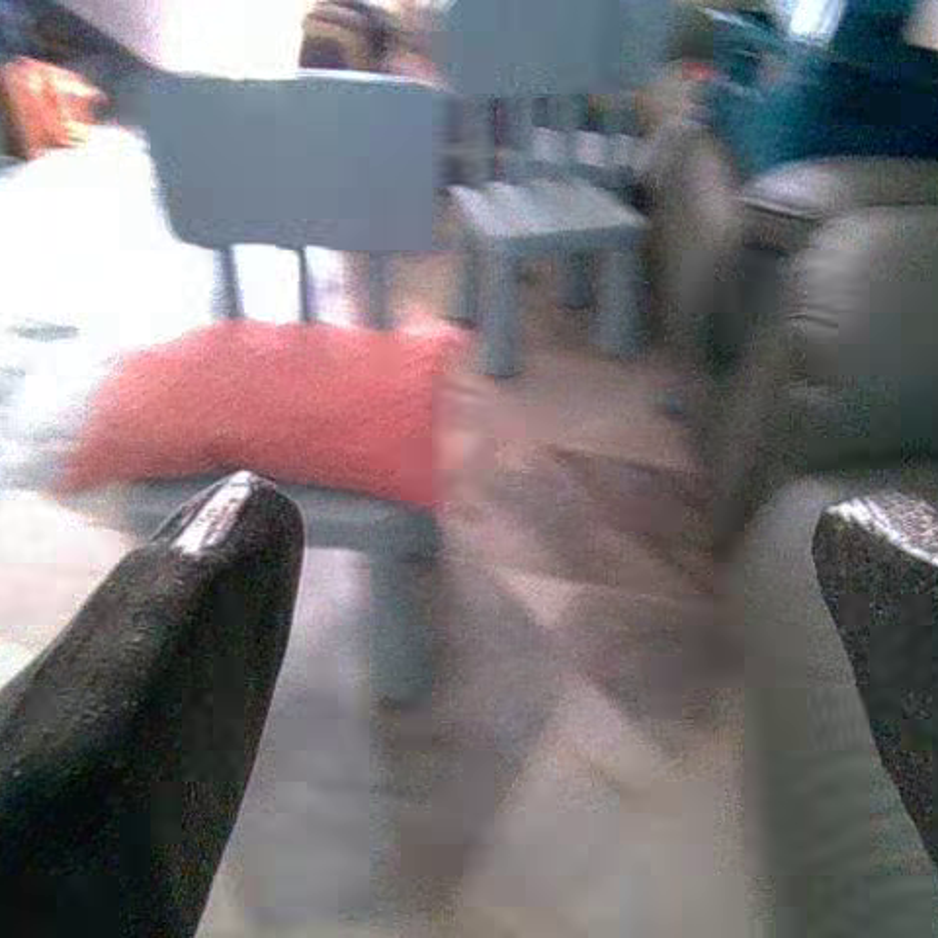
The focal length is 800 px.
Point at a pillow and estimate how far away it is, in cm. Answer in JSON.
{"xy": [313, 405], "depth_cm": 85.2}
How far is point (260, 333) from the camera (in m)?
0.950
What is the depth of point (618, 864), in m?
0.847
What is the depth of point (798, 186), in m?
0.865
